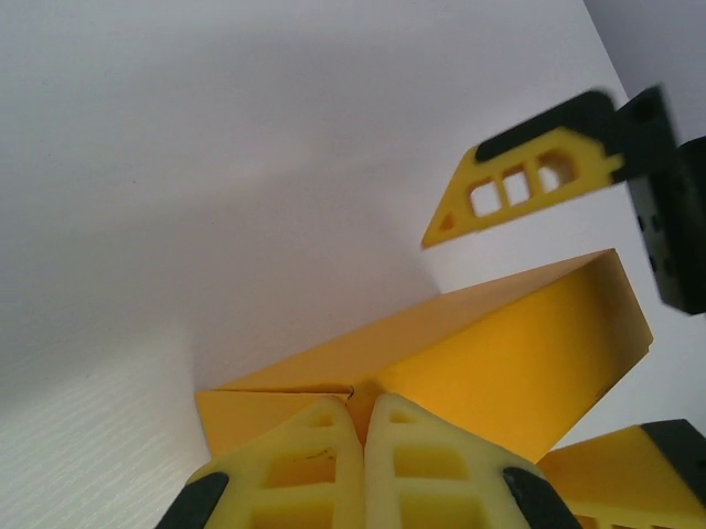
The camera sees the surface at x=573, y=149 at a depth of 14 centimeters.
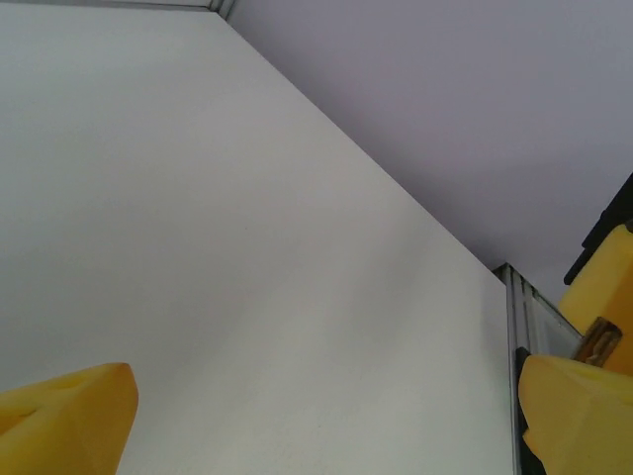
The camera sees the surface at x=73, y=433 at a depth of 7 centimeters.
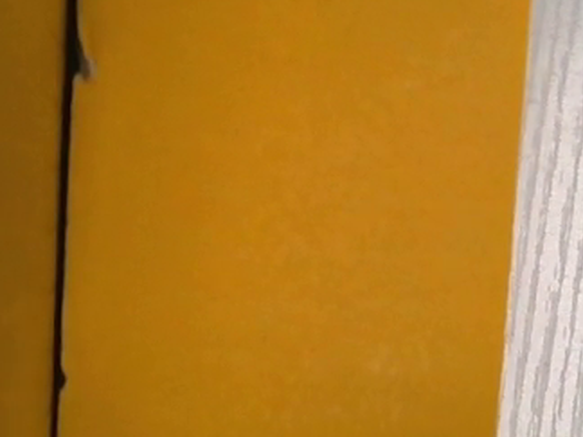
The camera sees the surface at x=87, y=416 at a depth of 6 centimeters.
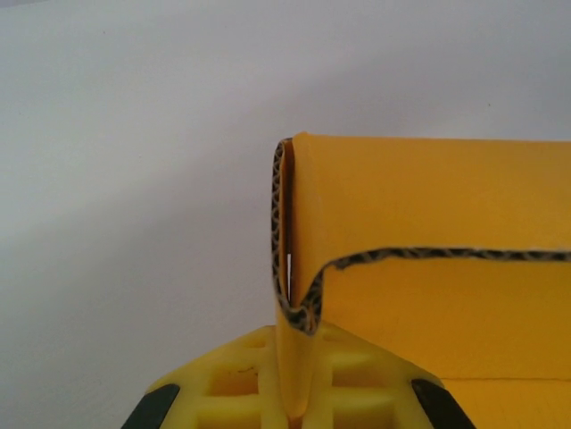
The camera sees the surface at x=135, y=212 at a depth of 18 centimeters.
